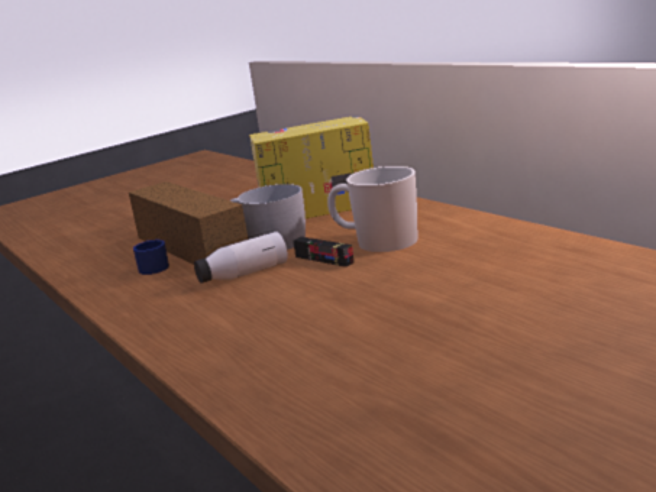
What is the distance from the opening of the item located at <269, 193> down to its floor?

7 centimeters

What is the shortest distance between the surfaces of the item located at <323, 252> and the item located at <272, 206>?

3 centimeters

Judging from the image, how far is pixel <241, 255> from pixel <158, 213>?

21 centimeters

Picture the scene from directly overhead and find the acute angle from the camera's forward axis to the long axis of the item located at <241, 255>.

64°

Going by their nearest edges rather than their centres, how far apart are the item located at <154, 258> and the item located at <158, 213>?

2 centimeters

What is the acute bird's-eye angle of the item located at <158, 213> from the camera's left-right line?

54°

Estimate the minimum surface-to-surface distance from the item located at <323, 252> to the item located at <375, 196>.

4 centimeters

